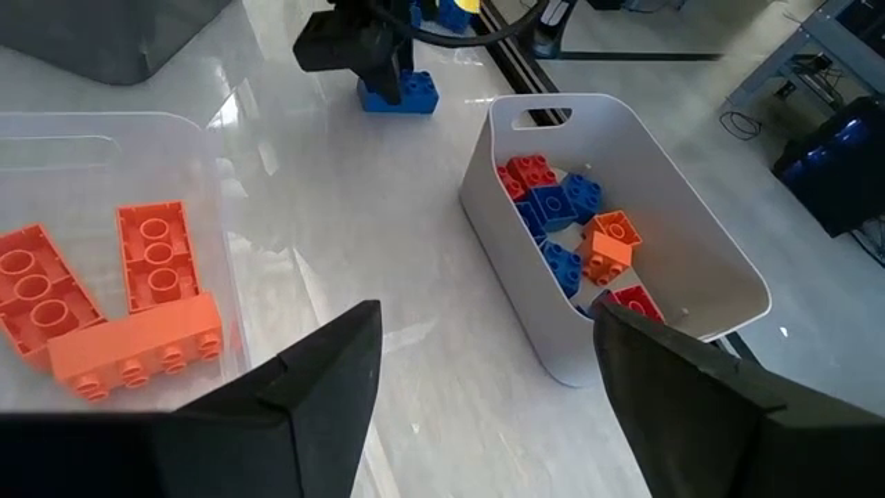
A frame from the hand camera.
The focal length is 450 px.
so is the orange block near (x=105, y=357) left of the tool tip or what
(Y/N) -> Y.
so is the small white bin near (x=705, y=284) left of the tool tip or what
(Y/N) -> N.
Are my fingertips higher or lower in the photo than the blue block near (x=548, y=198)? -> Lower.
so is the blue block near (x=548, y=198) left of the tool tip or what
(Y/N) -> N.
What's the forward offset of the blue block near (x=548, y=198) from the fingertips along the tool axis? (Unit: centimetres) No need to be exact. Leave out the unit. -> 25
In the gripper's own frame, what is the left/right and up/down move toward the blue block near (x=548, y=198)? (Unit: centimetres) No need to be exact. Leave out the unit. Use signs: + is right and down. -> [7, 3]
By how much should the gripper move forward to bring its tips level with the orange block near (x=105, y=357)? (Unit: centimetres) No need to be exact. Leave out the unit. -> 6
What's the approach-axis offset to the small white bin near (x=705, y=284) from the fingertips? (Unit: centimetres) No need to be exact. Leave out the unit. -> 20
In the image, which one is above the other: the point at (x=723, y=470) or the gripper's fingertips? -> The gripper's fingertips.
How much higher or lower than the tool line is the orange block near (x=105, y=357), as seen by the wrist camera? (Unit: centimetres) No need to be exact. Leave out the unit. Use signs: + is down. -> 5
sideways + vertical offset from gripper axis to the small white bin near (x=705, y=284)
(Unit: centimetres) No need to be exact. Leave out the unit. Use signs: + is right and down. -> [18, 8]
